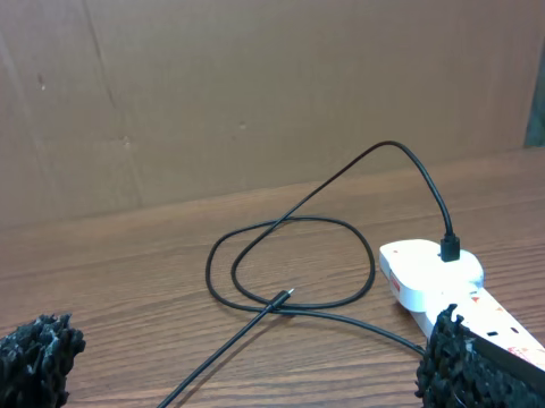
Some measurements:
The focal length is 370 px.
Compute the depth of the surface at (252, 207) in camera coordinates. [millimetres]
574 millimetres.
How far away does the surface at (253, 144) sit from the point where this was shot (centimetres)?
61.2 centimetres.
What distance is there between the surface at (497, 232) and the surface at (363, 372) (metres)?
0.260 metres.
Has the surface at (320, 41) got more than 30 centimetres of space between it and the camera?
Yes.
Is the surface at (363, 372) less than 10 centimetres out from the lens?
No.
